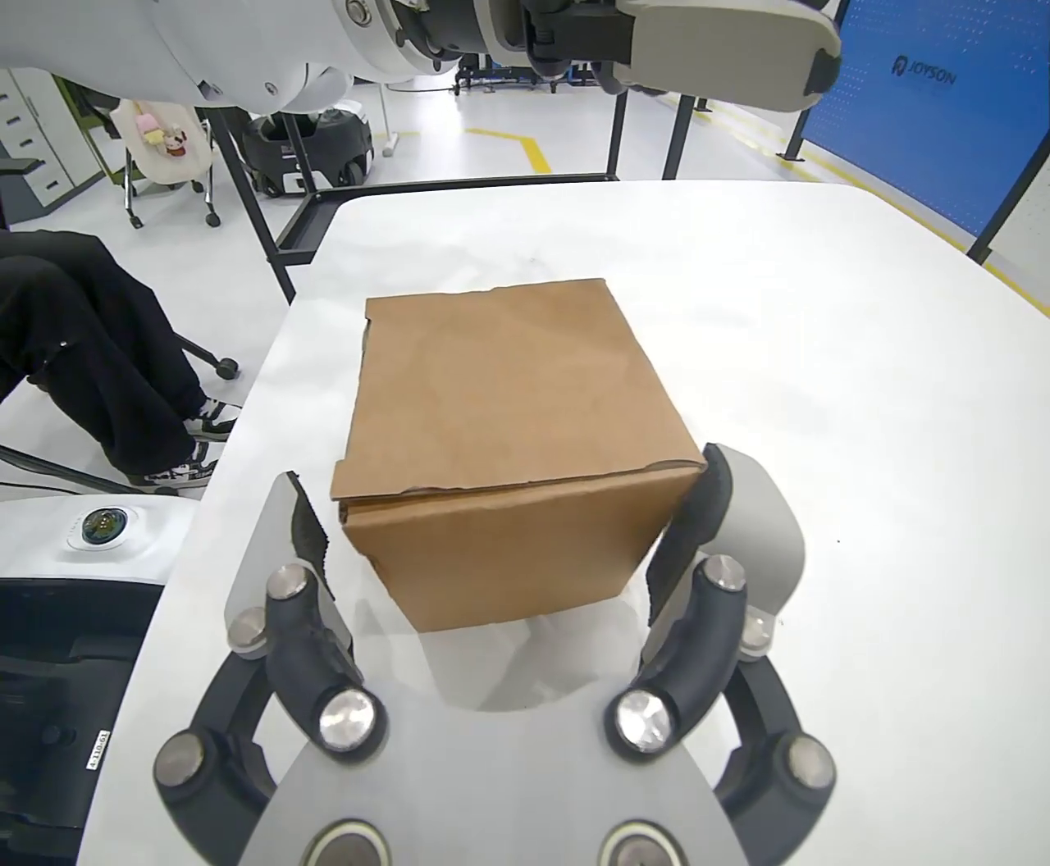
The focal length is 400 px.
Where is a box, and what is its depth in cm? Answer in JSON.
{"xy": [500, 396], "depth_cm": 9.5}
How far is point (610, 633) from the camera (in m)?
0.142
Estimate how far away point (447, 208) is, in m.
0.388
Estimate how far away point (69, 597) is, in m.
0.393
